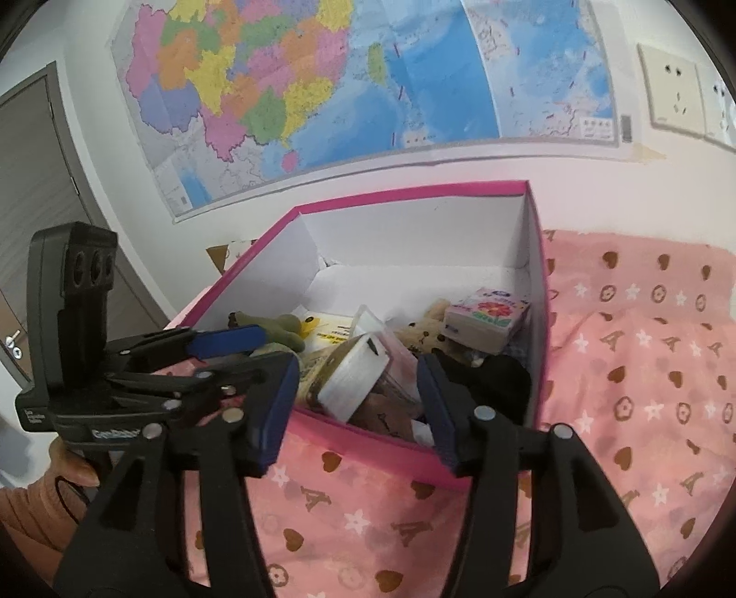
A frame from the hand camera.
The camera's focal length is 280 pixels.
* **z offset pixel (x=130, y=261) from pixel (x=427, y=266):** 626 mm
* **estimated depth of pixel (x=446, y=98):** 207 mm
* **direct distance pixel (x=427, y=266)–pixel (x=367, y=297):** 77 mm
* **viewer distance to pixel (x=177, y=441):** 61 mm
* **pixel (x=480, y=455)/pixel (x=236, y=307) closer to camera:** pixel (x=480, y=455)
* **estimated depth of pixel (x=367, y=297):** 325 mm
